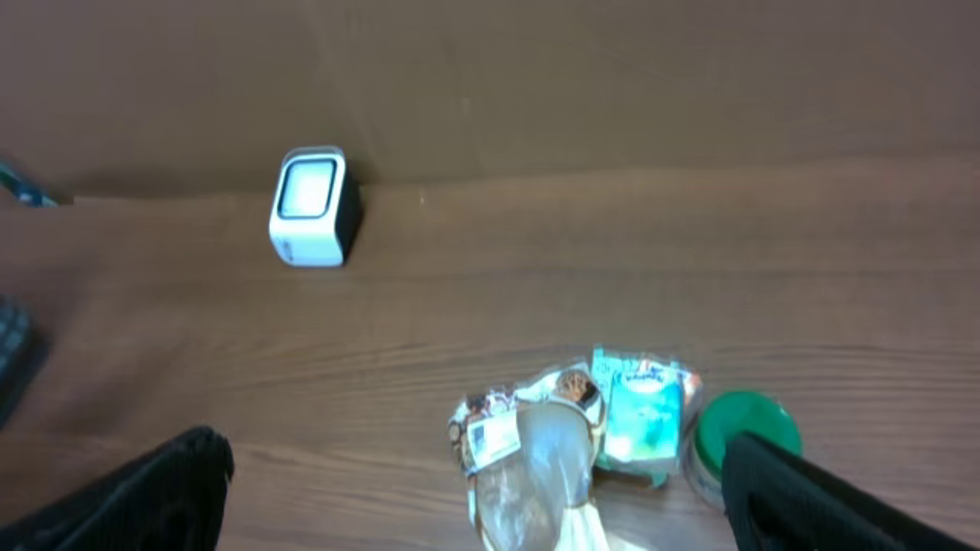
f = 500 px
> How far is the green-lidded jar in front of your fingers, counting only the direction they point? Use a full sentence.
Along the gripper's pointing direction, the green-lidded jar lies ahead of the fingertips by 20.6 cm.
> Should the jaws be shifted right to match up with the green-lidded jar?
Yes.
